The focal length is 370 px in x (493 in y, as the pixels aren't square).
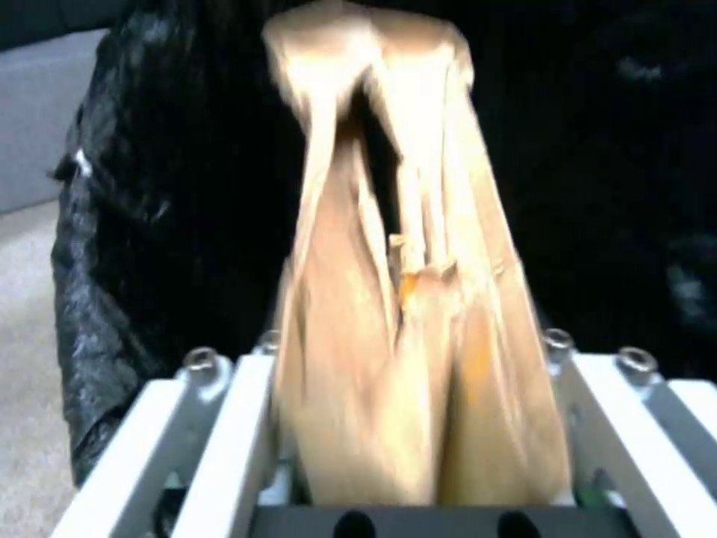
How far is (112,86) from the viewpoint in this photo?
0.473 feet

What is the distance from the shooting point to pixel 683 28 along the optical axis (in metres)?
0.147

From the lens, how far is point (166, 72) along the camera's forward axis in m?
0.157

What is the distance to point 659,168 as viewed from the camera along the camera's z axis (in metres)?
0.164

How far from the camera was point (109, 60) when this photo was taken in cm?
14.5

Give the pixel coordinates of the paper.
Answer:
[404, 299]

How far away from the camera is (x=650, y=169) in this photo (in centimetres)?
16.7

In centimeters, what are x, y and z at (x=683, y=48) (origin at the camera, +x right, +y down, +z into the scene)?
(13.2, -6.9, 14.8)

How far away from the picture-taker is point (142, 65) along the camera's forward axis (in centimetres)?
15.0

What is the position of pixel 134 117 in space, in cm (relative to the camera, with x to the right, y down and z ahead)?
(-9.4, -4.9, 15.1)

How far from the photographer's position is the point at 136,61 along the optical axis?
0.486 feet
